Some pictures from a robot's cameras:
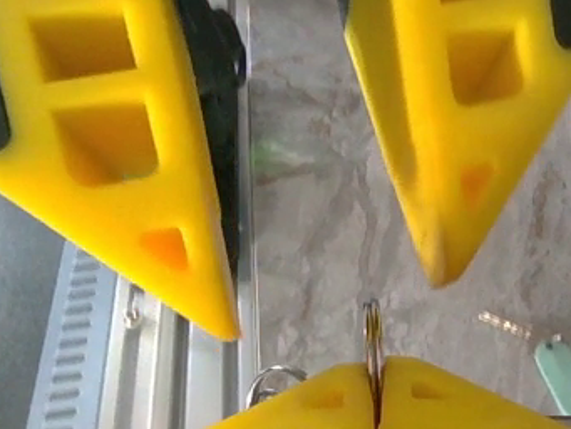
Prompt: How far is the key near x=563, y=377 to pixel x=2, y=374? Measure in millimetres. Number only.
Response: 328

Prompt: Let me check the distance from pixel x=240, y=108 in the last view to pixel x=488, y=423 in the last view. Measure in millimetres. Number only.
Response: 480

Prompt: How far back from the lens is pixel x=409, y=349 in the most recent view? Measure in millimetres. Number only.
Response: 389

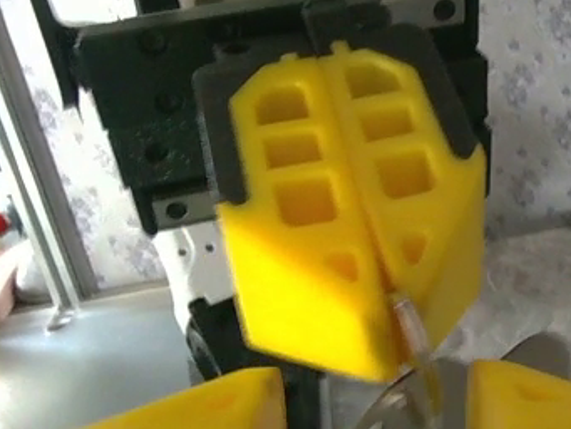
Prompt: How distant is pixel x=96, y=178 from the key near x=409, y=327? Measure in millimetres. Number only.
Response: 715

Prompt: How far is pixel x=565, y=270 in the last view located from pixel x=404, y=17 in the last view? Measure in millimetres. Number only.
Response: 554

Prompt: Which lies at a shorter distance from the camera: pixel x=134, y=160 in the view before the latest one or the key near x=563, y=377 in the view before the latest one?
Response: pixel x=134, y=160 in the view before the latest one

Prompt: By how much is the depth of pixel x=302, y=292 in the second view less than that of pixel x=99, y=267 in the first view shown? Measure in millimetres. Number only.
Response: 350

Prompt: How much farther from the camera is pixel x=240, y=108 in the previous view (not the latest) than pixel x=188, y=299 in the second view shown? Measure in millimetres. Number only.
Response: 88

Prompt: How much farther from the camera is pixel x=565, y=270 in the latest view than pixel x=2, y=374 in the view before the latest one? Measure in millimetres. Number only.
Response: 224

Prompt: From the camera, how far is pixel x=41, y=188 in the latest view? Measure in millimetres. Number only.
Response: 765

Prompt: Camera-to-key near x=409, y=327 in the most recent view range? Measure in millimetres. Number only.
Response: 104

